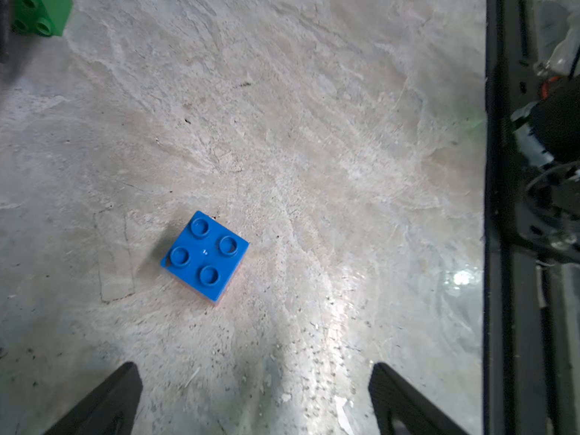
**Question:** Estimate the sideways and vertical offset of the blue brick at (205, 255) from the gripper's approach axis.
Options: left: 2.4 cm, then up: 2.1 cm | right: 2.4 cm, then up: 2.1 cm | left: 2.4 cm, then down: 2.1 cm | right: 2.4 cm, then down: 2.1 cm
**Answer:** left: 2.4 cm, then up: 2.1 cm

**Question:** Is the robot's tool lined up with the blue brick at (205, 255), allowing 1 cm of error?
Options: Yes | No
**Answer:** No

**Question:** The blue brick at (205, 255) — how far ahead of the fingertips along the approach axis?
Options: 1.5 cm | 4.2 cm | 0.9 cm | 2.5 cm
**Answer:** 4.2 cm

